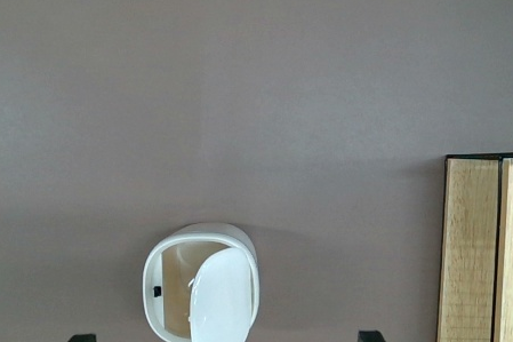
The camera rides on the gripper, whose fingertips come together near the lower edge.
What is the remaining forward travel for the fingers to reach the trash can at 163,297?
In the pointing direction, the distance still to close between the jaws and the trash can at 163,297 is 33.9 centimetres.
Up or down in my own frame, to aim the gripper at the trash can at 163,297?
For pointing at the trash can at 163,297, the required vertical shift in the gripper frame is down.
